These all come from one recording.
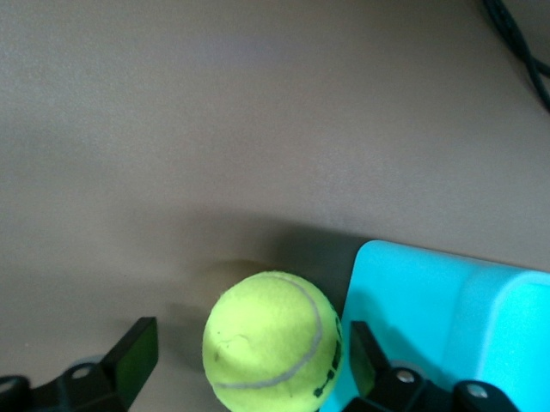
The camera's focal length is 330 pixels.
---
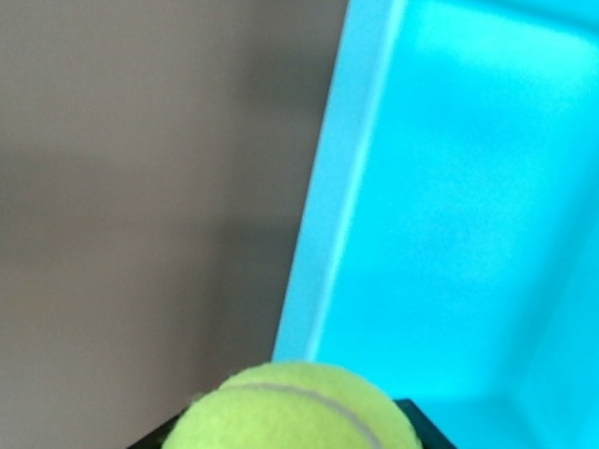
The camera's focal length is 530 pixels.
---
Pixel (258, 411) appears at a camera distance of 11 centimeters.
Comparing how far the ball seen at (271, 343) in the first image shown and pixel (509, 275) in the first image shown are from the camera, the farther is the ball seen at (271, 343) in the first image shown.
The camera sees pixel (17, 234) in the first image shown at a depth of 15 centimeters.
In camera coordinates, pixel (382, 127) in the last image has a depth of 31 centimeters.
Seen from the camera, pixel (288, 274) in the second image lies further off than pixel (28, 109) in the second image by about 6 centimeters.
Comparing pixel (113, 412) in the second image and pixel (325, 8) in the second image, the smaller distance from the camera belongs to pixel (325, 8) in the second image.
